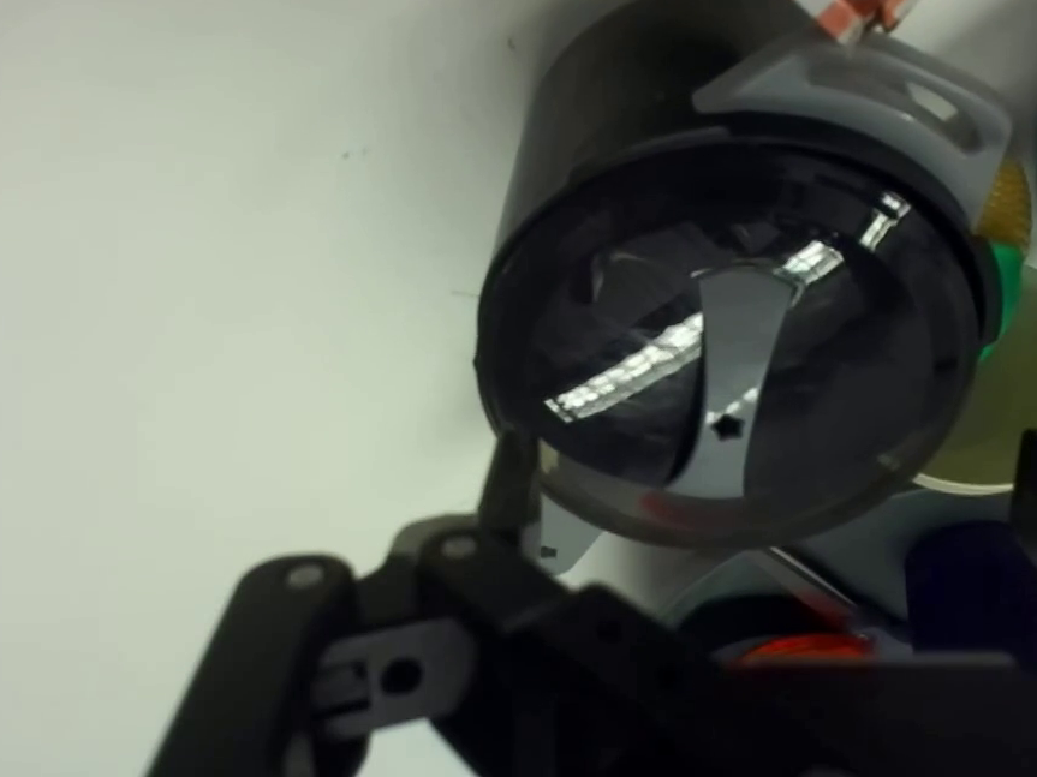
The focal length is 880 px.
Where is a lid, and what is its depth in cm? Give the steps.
Pixel: (728, 348)
Edges: (481, 304), (968, 384)
Span in the image = sqrt((968 - 481)**2 + (384 - 304)**2) = 494 px
Physical span ~ 10.8 cm
Depth = focal length * physical span / span in the image = 880 * 10.8 / 494 = 19.2 cm
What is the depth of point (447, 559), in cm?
11.3
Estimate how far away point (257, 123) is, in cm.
25.7
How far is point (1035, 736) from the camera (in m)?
0.086
